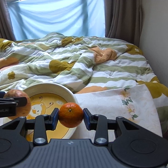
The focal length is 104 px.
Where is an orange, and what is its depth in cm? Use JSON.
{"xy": [70, 115], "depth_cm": 12.0}
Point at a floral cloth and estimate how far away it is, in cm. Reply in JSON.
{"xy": [117, 105], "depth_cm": 25.8}
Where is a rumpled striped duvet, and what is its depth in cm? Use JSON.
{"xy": [61, 62], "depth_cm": 66.9}
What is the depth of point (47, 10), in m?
1.072
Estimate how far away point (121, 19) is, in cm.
89.9
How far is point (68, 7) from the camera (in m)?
1.028
